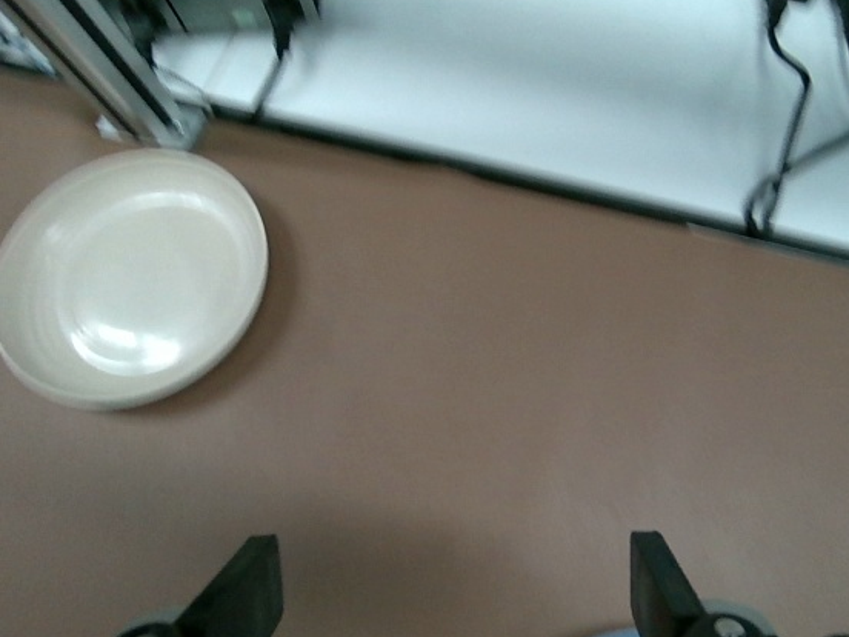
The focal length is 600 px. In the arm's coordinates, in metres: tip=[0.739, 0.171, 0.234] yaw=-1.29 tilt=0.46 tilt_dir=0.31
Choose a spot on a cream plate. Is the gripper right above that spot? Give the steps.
Cream plate: pixel (134, 263)
Going straight down, the gripper lands at: (484, 537)
Gap right in the image ~ -0.266 m
Gap up in the image ~ 0.201 m
Image right, in the arm's axes = (cos(yaw), sin(yaw)) = (cos(-1.29), sin(-1.29)) = (0.277, -0.961)
Image up, in the arm's axes = (-sin(yaw), cos(yaw)) = (0.961, 0.277)
Move = gap right * image right + gap up * image up = -0.266 * (0.277, -0.961) + 0.201 * (0.961, 0.277) = (0.119, 0.311) m
Goal = tip + move = (0.739, 0.171) + (0.119, 0.311) = (0.858, 0.482) m
Distance to move = sqrt(0.119**2 + 0.311**2) = 0.333 m
Lined up (within 0.02 m)? 0.333 >= 0.02, so no
